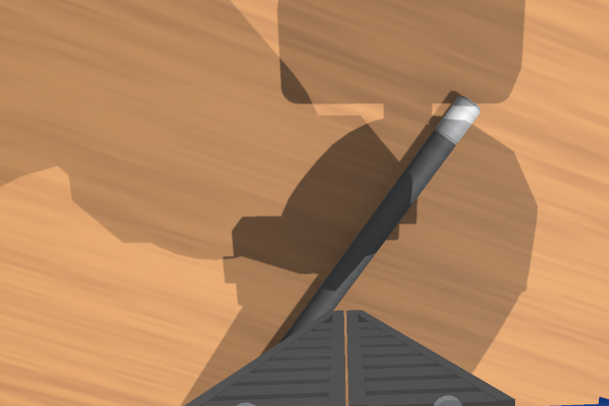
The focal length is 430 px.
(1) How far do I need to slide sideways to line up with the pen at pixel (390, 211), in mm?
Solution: Right: 15 mm.
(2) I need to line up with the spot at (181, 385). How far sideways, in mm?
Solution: Left: 62 mm.
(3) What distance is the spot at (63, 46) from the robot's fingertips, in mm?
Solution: Roughly 124 mm.
